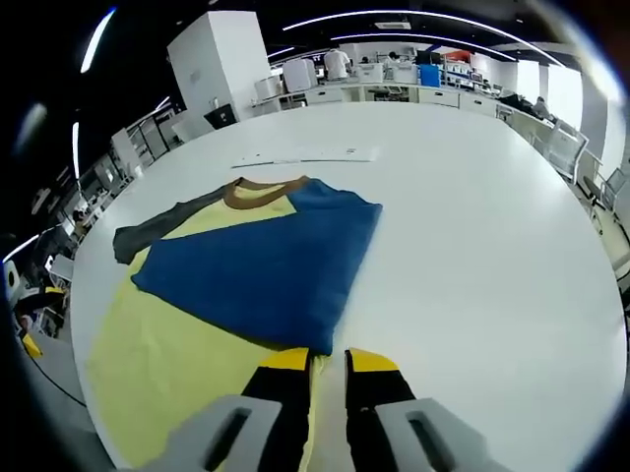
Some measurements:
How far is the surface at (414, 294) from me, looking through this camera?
The distance between the lens and the surface at (414, 294) is 13.9 cm.

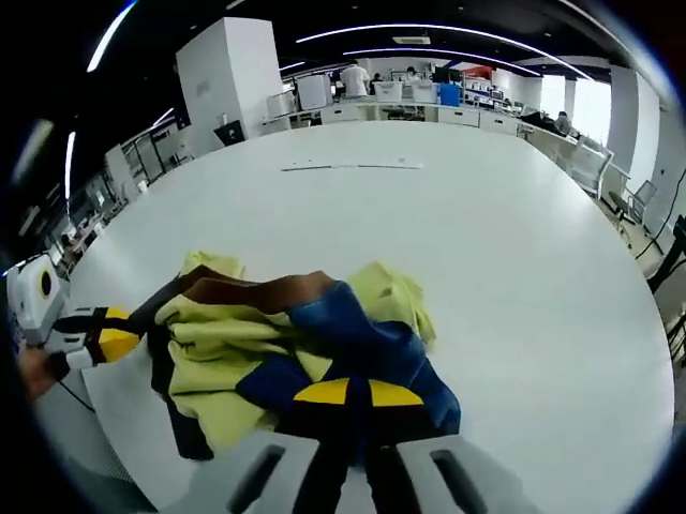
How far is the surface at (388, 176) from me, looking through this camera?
The distance between the lens and the surface at (388, 176) is 33.7 cm.

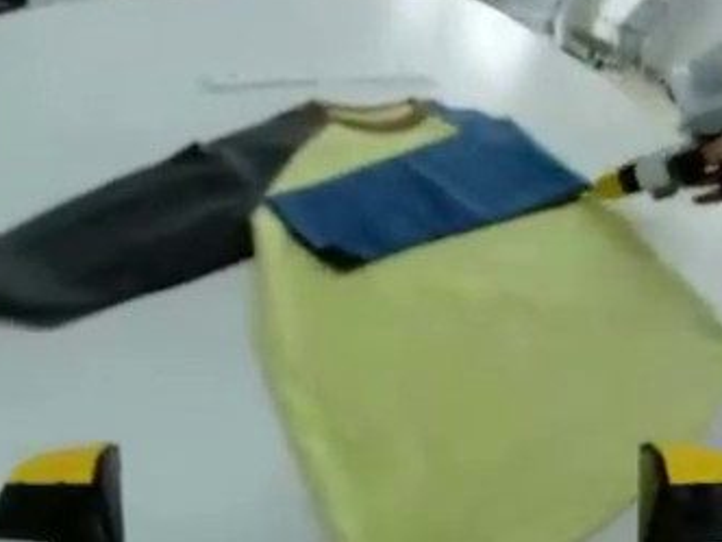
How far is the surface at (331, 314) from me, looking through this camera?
The distance between the lens and the surface at (331, 314) is 27.3 cm.

